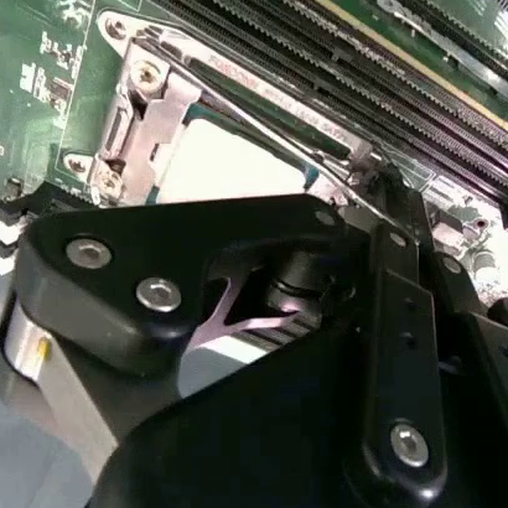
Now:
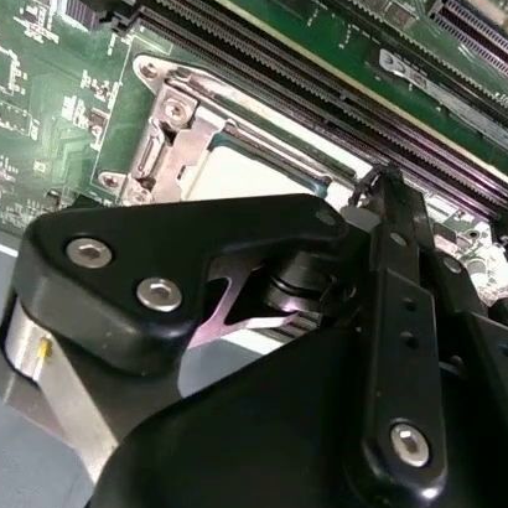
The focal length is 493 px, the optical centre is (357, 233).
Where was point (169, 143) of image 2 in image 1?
[139, 116]
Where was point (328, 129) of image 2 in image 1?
[319, 97]
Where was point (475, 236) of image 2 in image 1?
[483, 225]
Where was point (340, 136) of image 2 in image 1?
[332, 106]
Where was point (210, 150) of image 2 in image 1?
[185, 124]
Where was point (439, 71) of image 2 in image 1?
[444, 24]
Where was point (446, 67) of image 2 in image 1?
[452, 22]
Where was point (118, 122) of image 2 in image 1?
[83, 94]
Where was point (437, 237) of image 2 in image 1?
[442, 226]
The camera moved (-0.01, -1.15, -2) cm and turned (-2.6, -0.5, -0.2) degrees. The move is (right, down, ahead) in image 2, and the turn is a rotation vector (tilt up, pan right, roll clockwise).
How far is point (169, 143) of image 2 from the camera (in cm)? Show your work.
Match in image 1: (139, 116)
Lens distortion: small
Corrected for the turn = (139, 116) rotated by (2.6, 0.5, 0.2) degrees = (142, 92)
Disparity in y = 92 - 143 = -51 px
Pixels from centre = 92 - 233 = -141 px
Depth = (focal length * move down - pixels from centre * move ahead) / disparity = (493 * (-1.15) - (-141) * (-2)) / (-51) = (-566.95 - 282) / (-51) = -848.95 / (-51) = 16.6 cm
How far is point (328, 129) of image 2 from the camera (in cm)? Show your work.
Match in image 1: (319, 97)
Lens distortion: small
Corrected for the turn = (319, 97) rotated by (2.6, 0.5, 0.2) degrees = (323, 73)
Disparity in y = 73 - 129 = -56 px
Pixels from centre = 73 - 233 = -160 px
Depth = (focal length * move down - pixels from centre * move ahead) / disparity = (493 * (-1.15) - (-160) * (-2)) / (-56) = (-566.95 - 320) / (-56) = -886.95 / (-56) = 15.8 cm
